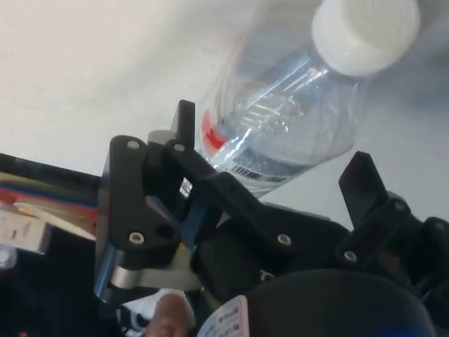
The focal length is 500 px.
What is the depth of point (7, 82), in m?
0.385
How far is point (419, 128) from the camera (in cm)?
31.0
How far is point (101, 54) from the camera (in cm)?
30.5
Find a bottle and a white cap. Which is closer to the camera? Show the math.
Bottle: pixel (274, 124), depth: about 21.3 cm
White cap: pixel (360, 36), depth: about 16.0 cm
Depths: 16.0 < 21.3
Closer: white cap
